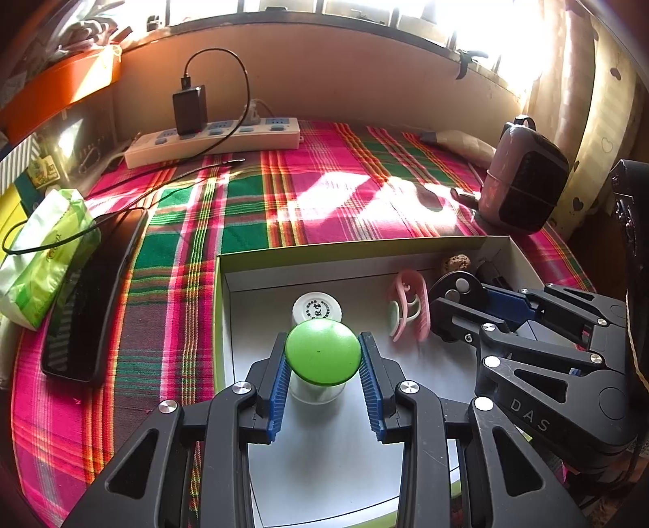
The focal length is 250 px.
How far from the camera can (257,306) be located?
0.495 ft

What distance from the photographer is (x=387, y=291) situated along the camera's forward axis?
0.556 feet

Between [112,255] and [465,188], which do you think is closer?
[112,255]

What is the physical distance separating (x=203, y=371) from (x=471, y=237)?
0.210 m

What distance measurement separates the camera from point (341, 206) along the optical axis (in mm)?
226

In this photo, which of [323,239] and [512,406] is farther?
[323,239]

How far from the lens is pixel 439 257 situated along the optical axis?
17.9cm

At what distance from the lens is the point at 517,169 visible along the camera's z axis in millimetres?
189

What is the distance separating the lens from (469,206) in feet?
0.888

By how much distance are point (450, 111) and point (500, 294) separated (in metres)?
0.493

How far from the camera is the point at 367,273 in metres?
0.172

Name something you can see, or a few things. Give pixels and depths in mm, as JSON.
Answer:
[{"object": "white bottle cap", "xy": [317, 309], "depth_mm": 134}, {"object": "shallow box", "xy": [348, 252], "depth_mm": 153}, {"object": "green-lidded jar", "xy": [323, 352], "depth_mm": 102}]

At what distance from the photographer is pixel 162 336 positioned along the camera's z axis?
130 mm

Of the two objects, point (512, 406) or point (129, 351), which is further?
point (129, 351)

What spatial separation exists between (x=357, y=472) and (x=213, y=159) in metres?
0.340

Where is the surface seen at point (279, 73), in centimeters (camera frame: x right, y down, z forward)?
(-7.9, -35.8, 33.0)

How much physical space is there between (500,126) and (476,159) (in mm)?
237

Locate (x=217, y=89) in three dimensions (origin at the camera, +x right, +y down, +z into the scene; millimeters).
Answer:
(-192, -333, 326)
